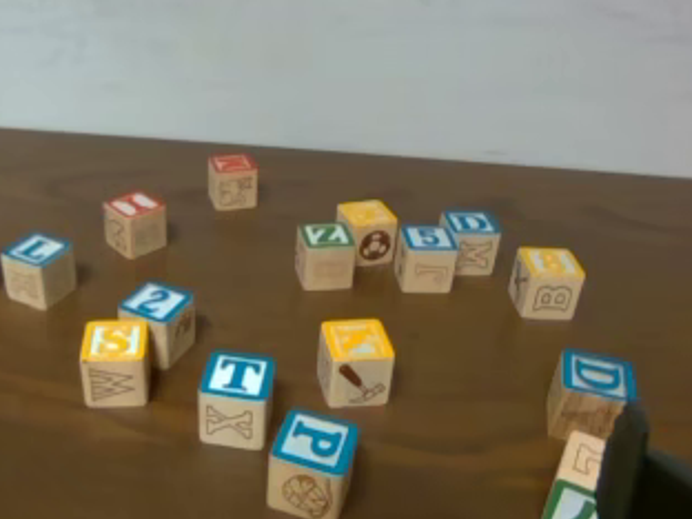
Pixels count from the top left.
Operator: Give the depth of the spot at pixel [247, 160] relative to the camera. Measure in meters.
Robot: 0.51 meters
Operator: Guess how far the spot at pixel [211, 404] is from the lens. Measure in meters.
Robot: 0.31 meters
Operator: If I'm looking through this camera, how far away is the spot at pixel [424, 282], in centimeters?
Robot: 44 centimeters
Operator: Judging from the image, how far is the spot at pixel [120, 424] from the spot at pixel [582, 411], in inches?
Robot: 8 inches
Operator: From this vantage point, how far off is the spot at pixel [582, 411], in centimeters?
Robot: 34 centimeters
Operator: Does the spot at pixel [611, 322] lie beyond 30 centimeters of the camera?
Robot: yes
